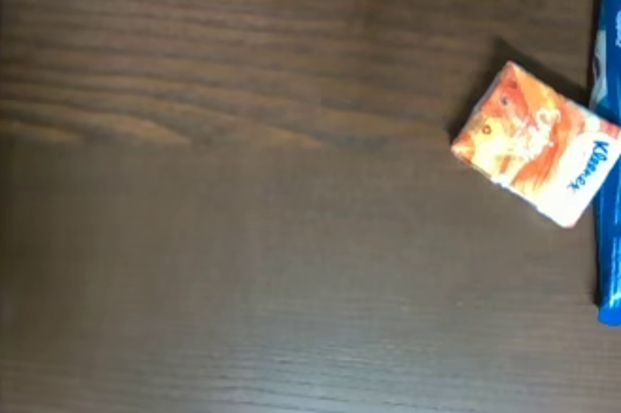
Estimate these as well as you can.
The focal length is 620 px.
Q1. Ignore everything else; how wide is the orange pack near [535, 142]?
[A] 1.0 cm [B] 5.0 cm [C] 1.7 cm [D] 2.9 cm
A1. [B] 5.0 cm

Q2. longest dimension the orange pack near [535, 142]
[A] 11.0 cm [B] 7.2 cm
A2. [B] 7.2 cm

